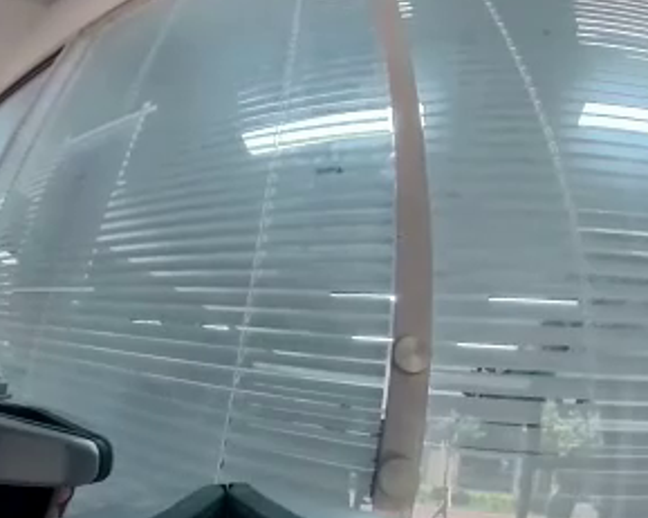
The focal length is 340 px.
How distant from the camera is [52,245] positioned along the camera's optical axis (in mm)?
498

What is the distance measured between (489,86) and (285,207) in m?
0.28

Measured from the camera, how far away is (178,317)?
1.208 feet

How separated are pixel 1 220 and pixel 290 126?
74.1 cm

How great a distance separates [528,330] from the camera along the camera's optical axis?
26.6cm

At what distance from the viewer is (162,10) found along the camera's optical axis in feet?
2.67

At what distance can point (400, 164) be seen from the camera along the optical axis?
1.187 feet

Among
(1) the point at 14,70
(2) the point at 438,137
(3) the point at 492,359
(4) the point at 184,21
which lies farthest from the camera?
(1) the point at 14,70

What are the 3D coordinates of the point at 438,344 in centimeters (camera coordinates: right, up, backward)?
(9.5, -6.6, -27.4)

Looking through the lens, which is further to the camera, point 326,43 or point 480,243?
point 326,43

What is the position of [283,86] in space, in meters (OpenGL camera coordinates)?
(-0.051, 0.259, -0.493)

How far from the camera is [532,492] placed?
211 millimetres

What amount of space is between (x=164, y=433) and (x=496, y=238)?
0.39 meters

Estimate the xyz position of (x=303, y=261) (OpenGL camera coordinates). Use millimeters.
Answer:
(-21, -2, -356)

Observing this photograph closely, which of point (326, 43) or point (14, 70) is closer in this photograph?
point (326, 43)

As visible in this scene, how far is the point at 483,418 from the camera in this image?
24.4 cm

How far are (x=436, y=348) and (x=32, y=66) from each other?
5.902 feet

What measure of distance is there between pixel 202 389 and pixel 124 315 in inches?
6.55

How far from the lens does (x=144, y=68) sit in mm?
674

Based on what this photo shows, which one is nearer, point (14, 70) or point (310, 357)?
point (310, 357)

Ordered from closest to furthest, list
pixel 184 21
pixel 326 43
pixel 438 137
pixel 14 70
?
pixel 438 137 → pixel 326 43 → pixel 184 21 → pixel 14 70

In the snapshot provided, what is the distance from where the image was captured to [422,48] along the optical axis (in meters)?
0.44

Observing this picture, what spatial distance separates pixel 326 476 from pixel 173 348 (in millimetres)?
219
